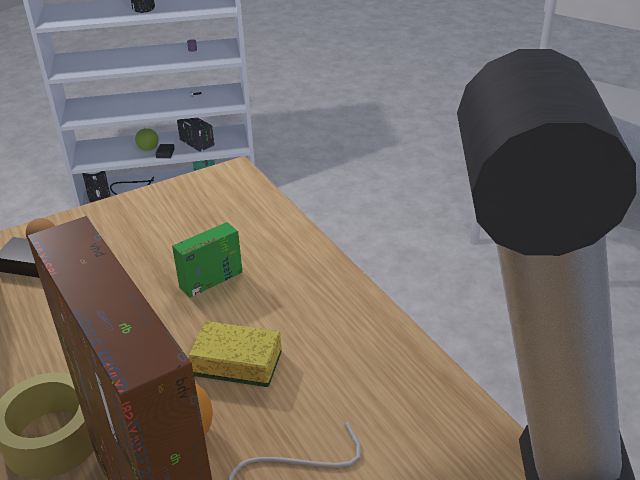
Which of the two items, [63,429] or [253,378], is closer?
[63,429]

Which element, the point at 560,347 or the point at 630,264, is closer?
the point at 560,347

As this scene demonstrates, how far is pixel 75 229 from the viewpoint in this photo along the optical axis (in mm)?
637

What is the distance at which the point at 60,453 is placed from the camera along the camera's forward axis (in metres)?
0.779

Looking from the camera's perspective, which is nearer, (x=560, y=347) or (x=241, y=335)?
(x=560, y=347)

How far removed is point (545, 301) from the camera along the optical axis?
494mm

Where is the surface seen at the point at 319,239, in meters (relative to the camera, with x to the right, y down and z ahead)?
(-0.001, -0.001, 1.112)

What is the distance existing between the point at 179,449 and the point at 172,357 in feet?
0.256

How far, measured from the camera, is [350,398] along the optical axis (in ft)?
2.850

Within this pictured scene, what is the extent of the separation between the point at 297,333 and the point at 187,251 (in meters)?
0.175

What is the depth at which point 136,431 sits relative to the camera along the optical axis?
51.4 cm

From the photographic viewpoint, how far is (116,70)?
95.94 inches

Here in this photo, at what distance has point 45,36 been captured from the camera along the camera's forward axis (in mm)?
2431

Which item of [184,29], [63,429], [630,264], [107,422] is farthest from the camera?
[184,29]

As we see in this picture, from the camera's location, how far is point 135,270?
106.4 cm

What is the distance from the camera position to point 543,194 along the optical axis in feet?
1.401

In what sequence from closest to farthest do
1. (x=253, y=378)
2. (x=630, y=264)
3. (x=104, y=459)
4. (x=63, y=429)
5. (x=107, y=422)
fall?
(x=107, y=422) < (x=104, y=459) < (x=63, y=429) < (x=253, y=378) < (x=630, y=264)

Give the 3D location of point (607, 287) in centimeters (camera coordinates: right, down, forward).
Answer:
(19.2, 3.2, 51.2)

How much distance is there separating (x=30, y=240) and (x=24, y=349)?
0.369 metres

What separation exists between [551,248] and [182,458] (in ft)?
0.984

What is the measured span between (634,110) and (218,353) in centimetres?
178.3

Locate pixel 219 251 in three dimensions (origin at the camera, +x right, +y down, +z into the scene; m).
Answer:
(-0.132, 0.015, 1.008)

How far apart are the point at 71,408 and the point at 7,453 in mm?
93
